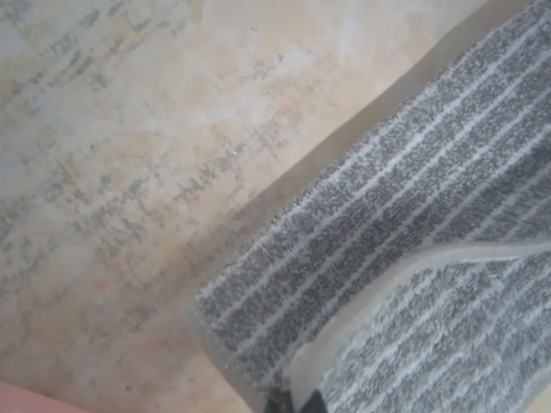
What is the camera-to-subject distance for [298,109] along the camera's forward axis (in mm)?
154

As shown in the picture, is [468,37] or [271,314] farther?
[468,37]

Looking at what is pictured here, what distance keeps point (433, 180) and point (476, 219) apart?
24 millimetres

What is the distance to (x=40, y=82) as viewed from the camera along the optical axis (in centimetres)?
14.6

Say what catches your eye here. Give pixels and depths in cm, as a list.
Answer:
- dishcloth (460, 190): 14.6 cm

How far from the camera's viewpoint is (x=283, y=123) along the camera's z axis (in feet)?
0.503

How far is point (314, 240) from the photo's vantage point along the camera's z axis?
0.142m

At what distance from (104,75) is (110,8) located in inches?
1.19

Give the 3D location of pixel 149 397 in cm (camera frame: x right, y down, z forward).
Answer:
(-5.5, 7.9, 14.1)

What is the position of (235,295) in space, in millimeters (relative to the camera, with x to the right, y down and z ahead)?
(-17, 36, 137)

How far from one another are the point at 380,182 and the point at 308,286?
55 millimetres

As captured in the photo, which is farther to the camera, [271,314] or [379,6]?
[379,6]

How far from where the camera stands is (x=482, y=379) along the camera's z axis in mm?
147

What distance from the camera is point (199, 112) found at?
5.94 inches

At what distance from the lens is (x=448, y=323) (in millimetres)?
146

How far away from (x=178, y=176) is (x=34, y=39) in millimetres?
88

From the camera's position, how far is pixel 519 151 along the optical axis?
148 millimetres
